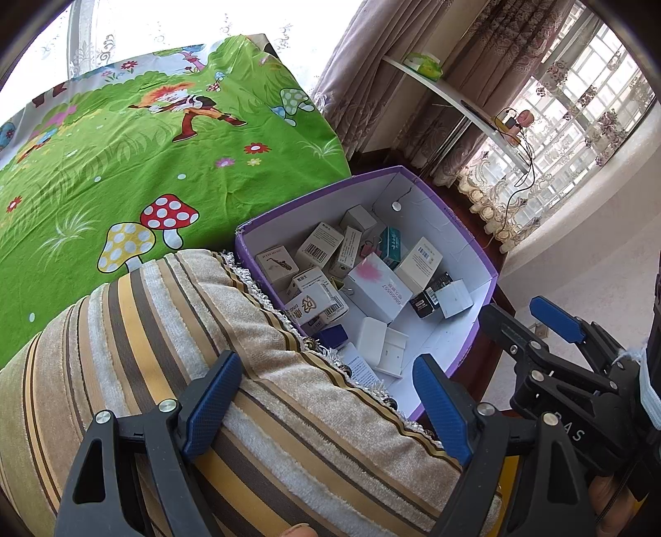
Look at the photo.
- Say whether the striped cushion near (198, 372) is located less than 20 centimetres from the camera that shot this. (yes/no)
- yes
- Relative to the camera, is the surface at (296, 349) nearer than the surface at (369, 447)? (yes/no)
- no
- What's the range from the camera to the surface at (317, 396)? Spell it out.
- ten centimetres
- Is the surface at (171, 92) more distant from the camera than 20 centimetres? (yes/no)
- yes
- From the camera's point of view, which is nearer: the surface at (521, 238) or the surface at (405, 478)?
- the surface at (405, 478)
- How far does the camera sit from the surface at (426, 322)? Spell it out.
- thirty-nine centimetres
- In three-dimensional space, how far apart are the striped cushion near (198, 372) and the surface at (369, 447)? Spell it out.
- eight centimetres
